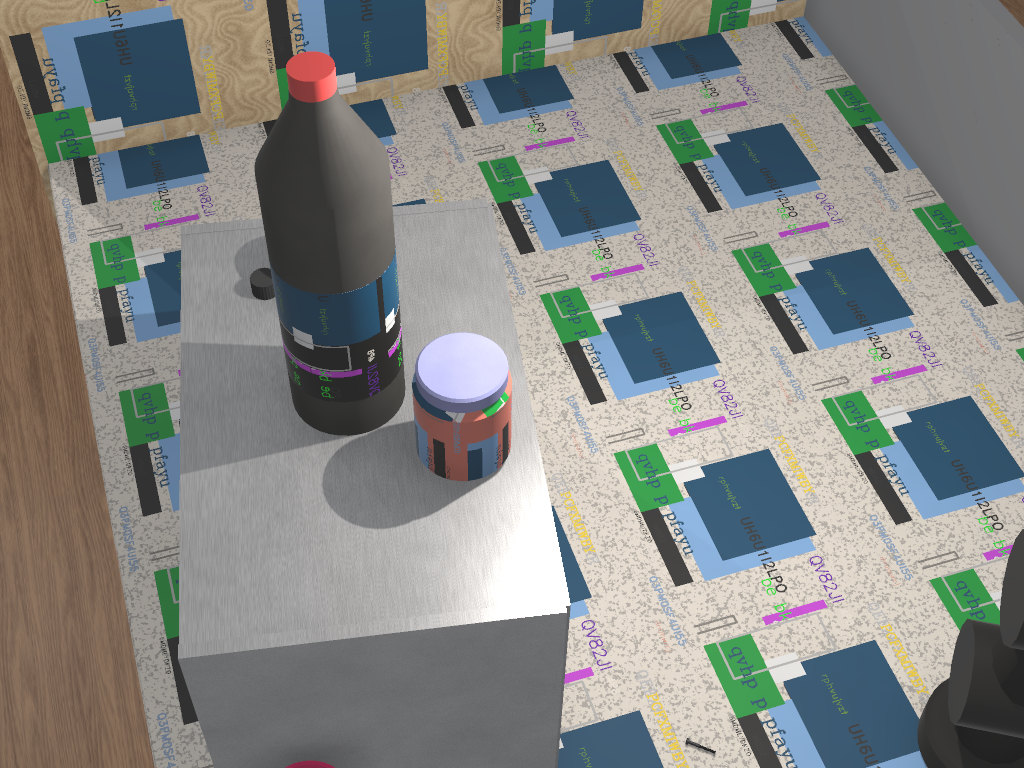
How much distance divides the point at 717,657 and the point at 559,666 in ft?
0.863

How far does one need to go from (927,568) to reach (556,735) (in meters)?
0.413

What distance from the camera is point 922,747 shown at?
1.197 metres

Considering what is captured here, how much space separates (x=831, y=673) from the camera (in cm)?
125.4

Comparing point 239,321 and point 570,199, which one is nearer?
point 239,321

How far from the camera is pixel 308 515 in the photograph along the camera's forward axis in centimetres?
104.1

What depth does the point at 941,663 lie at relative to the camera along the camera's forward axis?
4.140ft

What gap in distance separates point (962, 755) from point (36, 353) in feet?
6.622

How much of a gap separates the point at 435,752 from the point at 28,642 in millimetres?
1386

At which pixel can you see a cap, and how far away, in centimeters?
[262,284], 116.8 centimeters

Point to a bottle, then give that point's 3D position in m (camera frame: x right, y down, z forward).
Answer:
[332,255], at (-0.118, -0.084, 0.942)

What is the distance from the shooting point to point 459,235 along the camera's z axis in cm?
123.0

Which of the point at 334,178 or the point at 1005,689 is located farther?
the point at 1005,689

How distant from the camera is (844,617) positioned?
129.1cm

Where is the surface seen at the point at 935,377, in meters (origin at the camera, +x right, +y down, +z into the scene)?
(0.436, -0.007, 1.476)

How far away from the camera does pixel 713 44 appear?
72.21 inches

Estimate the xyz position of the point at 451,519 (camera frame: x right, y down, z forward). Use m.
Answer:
(-0.044, 0.098, 1.040)

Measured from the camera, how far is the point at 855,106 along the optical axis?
1.757 m

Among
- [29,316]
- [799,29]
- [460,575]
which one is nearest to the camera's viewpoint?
[460,575]
